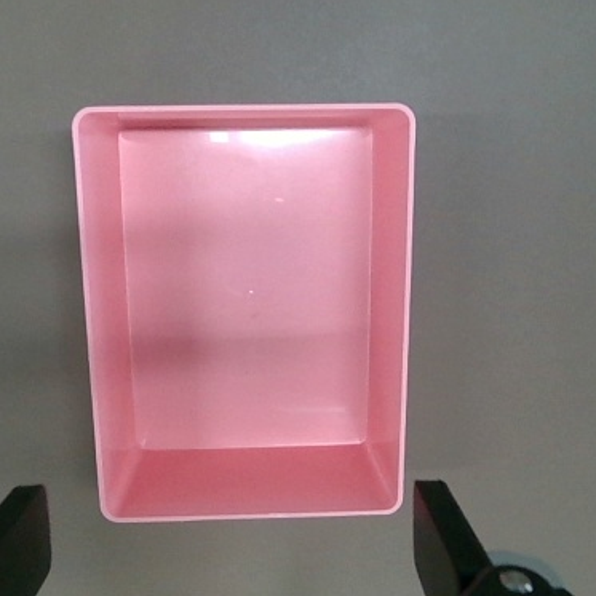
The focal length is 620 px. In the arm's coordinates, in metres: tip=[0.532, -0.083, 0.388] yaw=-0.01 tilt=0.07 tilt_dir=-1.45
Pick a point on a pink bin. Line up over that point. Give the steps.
Pink bin: pixel (245, 229)
Spot straight below the gripper: (250, 252)
Gap right in the image ≈ -0.004 m
Gap up in the image ≈ 0.021 m
Image right, in the arm's axes = (cos(yaw), sin(yaw)) = (cos(-0.01), sin(-0.01)) = (1.000, -0.010)
Image up, in the arm's axes = (-sin(yaw), cos(yaw)) = (0.010, 1.000)
Move = gap right * image right + gap up * image up = -0.004 * (1.000, -0.010) + 0.021 * (0.010, 1.000) = (-0.004, 0.021) m
New position = tip + move = (0.532, -0.083) + (-0.004, 0.021) = (0.528, -0.062) m
Distance to move = sqrt((-0.004)^2 + 0.021^2) = 0.021 m
Lined up before the move (within 0.02 m)? 0.021 >= 0.02, so no
